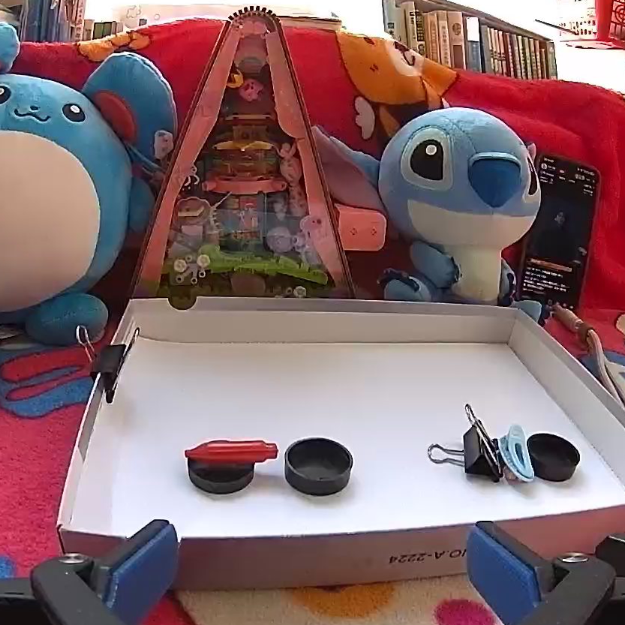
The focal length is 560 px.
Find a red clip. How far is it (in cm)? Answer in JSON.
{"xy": [222, 453], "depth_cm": 27.2}
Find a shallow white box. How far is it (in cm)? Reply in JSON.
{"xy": [385, 379], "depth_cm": 38.1}
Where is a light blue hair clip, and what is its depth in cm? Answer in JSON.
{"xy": [514, 446], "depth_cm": 30.6}
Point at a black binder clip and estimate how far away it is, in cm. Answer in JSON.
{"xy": [476, 457], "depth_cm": 29.5}
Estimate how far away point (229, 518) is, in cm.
25.4
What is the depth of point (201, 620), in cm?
20.6
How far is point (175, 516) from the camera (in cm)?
25.0
